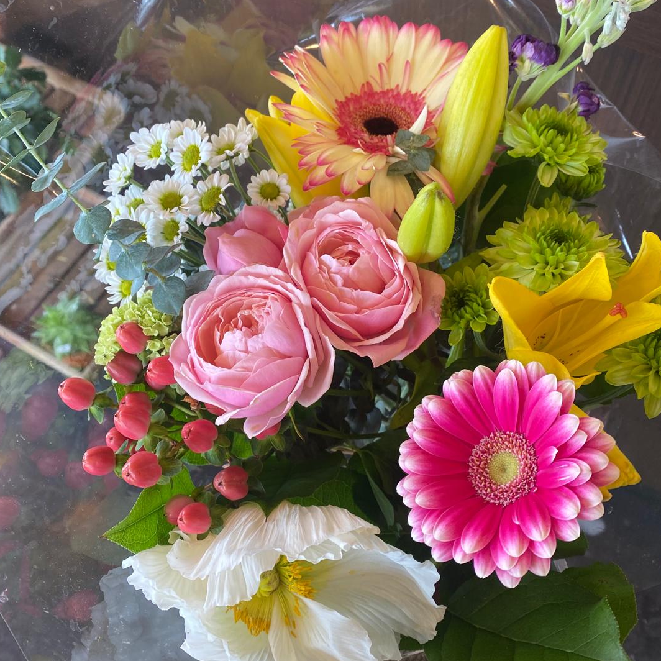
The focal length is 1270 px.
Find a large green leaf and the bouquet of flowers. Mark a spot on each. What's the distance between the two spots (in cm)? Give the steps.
Large green leaf: pixel (537, 637), depth ≈ 57.6 cm
Bouquet of flowers: pixel (373, 358), depth ≈ 52.0 cm
Offset in the image plane ≈ 15.0 cm
Depth offset = 57.6 − 52.0 = 5.6 cm
Straight-line distance = √(offset in the image plane² + depth offset²) = √(15.0² + 5.6²) = 16.0 cm
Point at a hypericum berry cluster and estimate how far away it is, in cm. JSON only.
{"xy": [151, 438], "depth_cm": 53.3}
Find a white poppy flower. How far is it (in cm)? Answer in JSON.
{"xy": [294, 601], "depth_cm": 59.2}
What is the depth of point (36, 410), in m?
0.662
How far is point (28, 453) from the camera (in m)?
0.652
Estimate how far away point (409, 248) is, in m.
0.523
